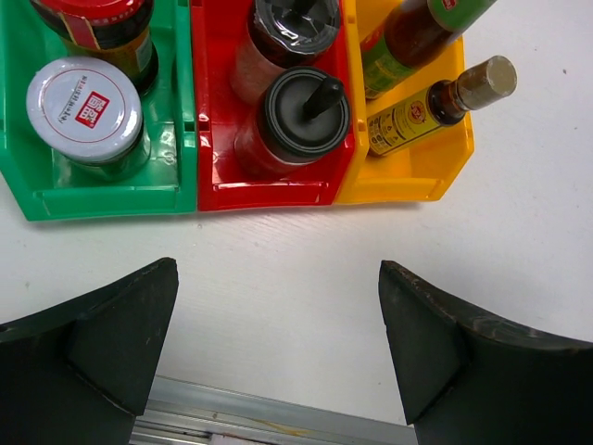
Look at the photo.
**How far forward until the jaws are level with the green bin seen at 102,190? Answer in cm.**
10.2 cm

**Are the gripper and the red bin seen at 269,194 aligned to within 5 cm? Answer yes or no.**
no

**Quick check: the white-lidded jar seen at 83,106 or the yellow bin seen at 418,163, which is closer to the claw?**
the white-lidded jar

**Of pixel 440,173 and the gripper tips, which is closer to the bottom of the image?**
the gripper tips

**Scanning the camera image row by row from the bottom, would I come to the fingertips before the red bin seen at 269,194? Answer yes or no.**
yes

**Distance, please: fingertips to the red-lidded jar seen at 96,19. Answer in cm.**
15.7 cm

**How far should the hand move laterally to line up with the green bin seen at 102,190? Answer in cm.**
left 13.0 cm

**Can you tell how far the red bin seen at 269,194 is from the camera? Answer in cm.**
30.2 cm

